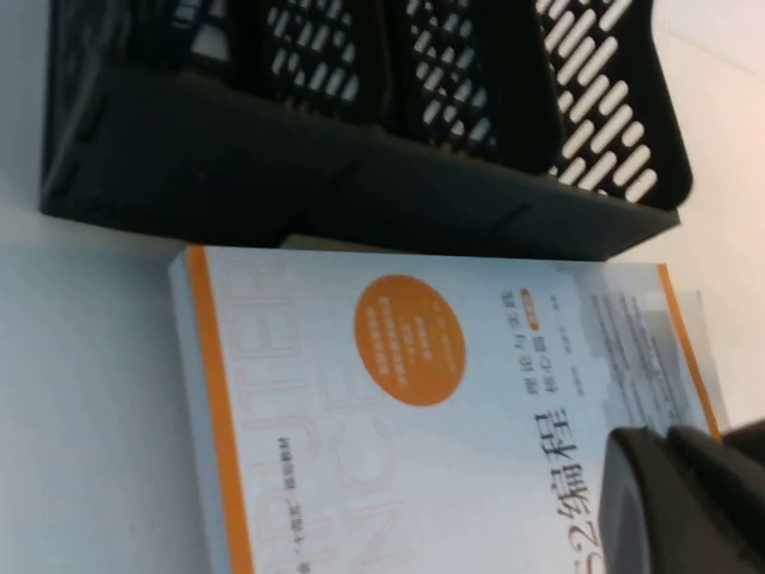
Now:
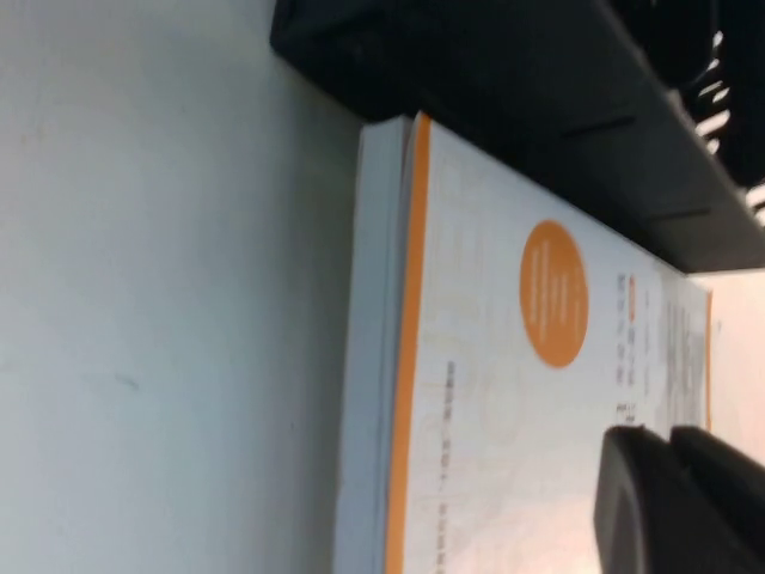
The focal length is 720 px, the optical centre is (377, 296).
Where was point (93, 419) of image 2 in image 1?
out of view
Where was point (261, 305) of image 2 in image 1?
[120, 426]
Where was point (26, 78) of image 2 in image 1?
out of view
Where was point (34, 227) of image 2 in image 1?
out of view
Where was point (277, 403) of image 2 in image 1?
[155, 509]
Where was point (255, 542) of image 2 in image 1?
out of view
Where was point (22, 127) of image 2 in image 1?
out of view
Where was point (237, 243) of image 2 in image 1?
[84, 378]
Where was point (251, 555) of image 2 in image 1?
out of view
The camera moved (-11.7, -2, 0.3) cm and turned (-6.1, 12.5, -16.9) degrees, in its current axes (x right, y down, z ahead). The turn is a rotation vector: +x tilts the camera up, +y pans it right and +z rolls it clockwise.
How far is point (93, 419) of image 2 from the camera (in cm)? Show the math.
Match in image 1: out of view, so can't triangulate
Depth ~ 18.9 cm
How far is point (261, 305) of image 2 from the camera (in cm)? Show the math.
Match in image 1: (120, 426)
Lens distortion: small
Without the rotation = (120, 426) rotated by (6.1, -12.5, 16.9) degrees = (-89, 246)
Parallax in x = -89 - 261 = -350 px
Pixels from centre = -89 - 377 = -466 px
Depth = (focal length * move right - pixels from centre * move ahead) / parallax = (720 * (-11.7) - (-466) * 0.3) / (-350) = (-8424 - (-139.8)) / (-350) = -8284.2 / (-350) = 23.7 cm
